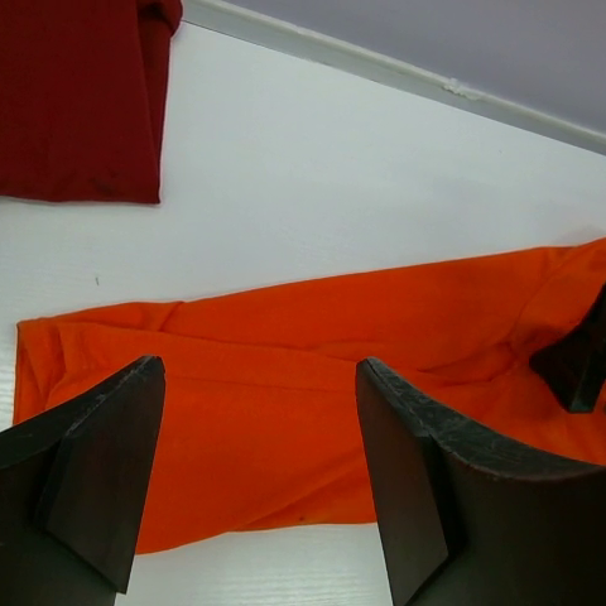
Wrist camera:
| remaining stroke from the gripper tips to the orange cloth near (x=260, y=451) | 2.5 inches |
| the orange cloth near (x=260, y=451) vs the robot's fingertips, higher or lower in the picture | lower |
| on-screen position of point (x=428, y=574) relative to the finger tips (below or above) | below |
